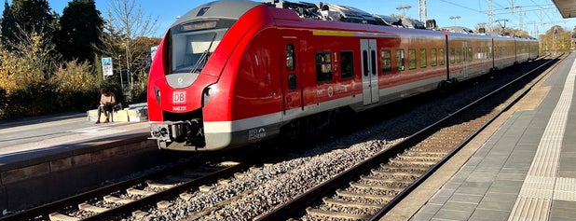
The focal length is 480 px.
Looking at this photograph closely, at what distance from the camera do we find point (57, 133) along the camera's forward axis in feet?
42.1

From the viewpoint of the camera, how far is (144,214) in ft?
21.6

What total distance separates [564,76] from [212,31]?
972 inches

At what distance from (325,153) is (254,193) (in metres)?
3.17

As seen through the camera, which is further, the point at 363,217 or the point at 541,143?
the point at 541,143

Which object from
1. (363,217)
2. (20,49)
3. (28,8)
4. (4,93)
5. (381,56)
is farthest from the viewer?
(28,8)

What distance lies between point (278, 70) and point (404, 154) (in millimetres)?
2969

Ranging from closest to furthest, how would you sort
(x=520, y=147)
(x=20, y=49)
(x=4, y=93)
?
(x=520, y=147), (x=4, y=93), (x=20, y=49)

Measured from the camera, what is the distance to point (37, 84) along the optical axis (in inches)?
841

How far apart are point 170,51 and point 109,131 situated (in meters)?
4.05

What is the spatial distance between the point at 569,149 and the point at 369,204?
13.7 ft

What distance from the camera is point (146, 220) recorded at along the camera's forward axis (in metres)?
6.17

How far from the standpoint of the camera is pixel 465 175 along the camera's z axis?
22.1ft

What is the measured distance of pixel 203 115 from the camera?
26.7 ft

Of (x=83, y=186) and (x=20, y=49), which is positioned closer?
(x=83, y=186)

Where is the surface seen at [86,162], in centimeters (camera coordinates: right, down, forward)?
(-372, 96, 865)

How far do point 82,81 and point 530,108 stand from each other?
66.1 feet

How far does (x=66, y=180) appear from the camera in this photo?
827 cm

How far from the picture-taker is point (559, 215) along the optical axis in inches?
194

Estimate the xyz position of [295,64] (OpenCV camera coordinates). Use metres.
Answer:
(0.15, -0.89, 9.27)

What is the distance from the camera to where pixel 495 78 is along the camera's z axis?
29.9 m

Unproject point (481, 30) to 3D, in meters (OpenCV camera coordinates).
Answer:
(12.03, -4.99, 29.99)

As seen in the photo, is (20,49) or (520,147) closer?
(520,147)
